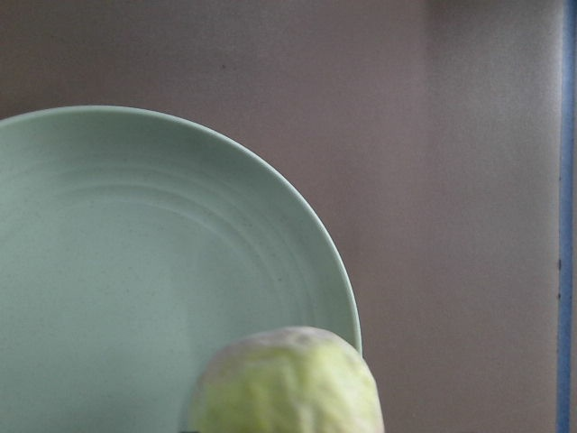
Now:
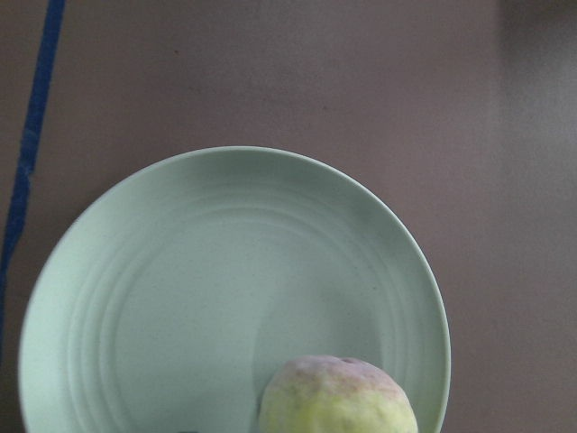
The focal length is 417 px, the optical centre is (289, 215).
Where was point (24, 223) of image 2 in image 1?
out of view
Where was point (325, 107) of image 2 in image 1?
[223, 65]
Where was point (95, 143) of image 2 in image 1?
out of view
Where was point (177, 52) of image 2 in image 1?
out of view
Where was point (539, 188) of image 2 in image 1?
[467, 164]
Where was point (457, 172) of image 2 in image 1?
[377, 145]
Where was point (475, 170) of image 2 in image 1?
[398, 142]
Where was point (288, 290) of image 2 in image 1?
[174, 284]
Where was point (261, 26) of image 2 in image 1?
out of view
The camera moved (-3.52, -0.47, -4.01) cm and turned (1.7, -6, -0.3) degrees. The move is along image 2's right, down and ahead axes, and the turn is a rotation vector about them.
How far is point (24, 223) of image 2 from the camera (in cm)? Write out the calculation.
Match in image 1: out of view, so can't triangulate
Estimated depth: about 24.7 cm
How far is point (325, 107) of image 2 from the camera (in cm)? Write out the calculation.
Match in image 1: (223, 65)
Lens distortion: small
With the camera's turn undone = (223, 65) rotated by (-1.7, 6, 0.3) degrees = (268, 80)
Parallax in x = 268 - 325 = -57 px
Pixels from centre = 268 - 289 = -21 px
Depth = (focal length * move right - pixels from centre * move ahead) / parallax = (417 * (-3.52) - (-21) * (-4.01)) / (-57) = (-1467.84 - 84.21) / (-57) = -1552.05 / (-57) = 27.2 cm
